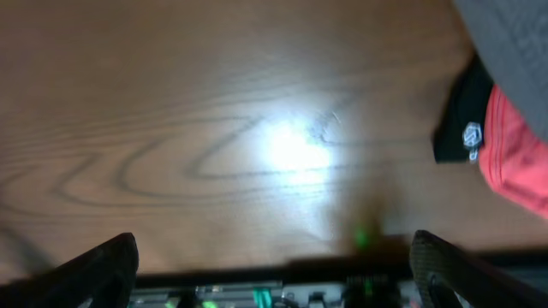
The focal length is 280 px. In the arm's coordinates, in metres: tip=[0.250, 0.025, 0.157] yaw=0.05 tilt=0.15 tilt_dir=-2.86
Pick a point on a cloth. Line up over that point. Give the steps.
Cloth: at (512, 159)
Spot straight below the gripper: (299, 107)
Error right in the picture ≈ 0.176 m
Error up in the picture ≈ -0.031 m
Picture right, in the arm's axes = (cos(yaw), sin(yaw)) = (cos(0.05), sin(0.05)) = (0.999, 0.050)
Picture up, in the arm's axes = (-sin(yaw), cos(yaw)) = (-0.050, 0.999)
Move = error right × picture right + error up × picture up = 0.176 × (0.999, 0.050) + (-0.031) × (-0.050, 0.999) = (0.177, -0.022) m
Goal = tip + move = (0.250, 0.025) + (0.177, -0.022) = (0.427, 0.003) m
Length of the move = √(0.177² + (-0.022)²) = 0.178 m
Already lined up (within 0.02 m)? 0.178 ≥ 0.02, so no
